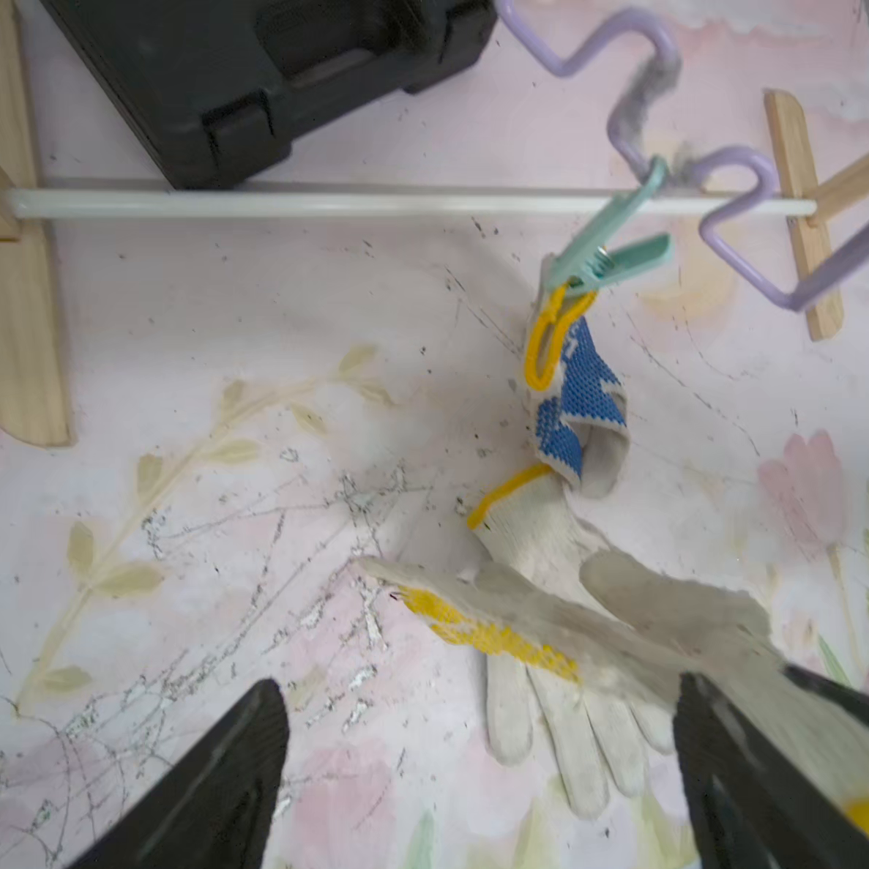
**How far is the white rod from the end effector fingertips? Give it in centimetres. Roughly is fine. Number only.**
29

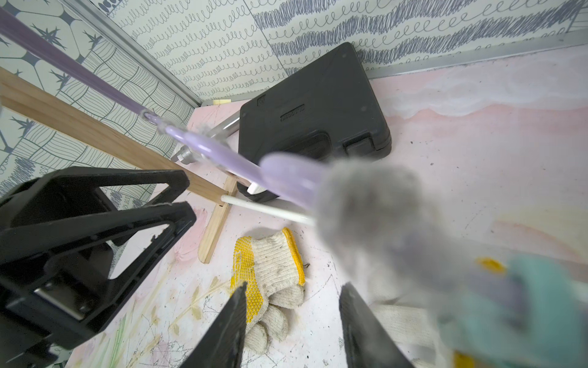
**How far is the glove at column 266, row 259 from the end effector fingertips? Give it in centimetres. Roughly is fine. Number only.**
21

